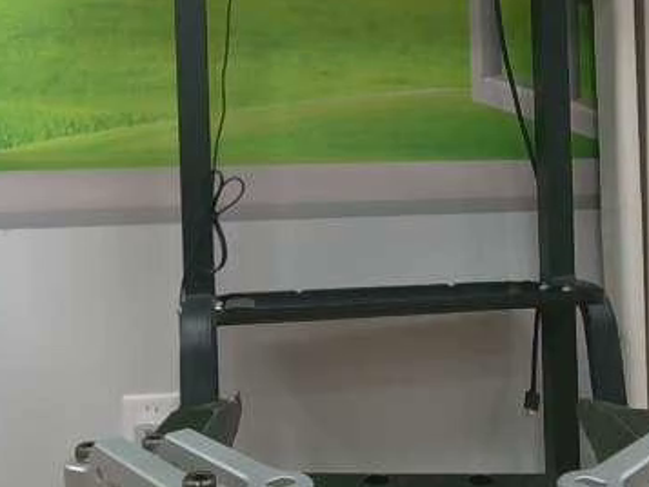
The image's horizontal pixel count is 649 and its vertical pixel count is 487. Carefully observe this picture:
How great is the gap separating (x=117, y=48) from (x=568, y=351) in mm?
820

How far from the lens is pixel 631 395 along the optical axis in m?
1.034

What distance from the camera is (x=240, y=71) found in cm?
111.2

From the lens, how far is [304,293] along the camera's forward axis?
102.7cm

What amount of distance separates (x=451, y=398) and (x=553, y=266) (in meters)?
0.279

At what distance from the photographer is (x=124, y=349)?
1.104 meters

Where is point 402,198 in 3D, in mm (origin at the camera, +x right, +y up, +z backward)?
(126, 71, -1137)

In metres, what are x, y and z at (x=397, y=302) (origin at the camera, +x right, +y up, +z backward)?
(0.087, -0.070, -0.838)

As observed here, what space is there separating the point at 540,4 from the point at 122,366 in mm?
834

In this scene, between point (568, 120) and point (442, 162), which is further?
point (442, 162)

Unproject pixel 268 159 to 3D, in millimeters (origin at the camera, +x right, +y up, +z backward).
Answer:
(-86, 132, -1118)

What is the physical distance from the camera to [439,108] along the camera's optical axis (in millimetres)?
1139

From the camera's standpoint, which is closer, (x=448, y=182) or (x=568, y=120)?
(x=568, y=120)

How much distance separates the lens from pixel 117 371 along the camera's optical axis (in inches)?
43.43

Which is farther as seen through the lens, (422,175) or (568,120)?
(422,175)

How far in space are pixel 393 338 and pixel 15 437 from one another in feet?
1.936

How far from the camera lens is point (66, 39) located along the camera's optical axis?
1.089 meters

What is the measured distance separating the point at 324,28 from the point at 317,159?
0.677ft

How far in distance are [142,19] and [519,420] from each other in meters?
0.874

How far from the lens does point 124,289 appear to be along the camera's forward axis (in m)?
1.103

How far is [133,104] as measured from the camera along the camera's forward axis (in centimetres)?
109.9
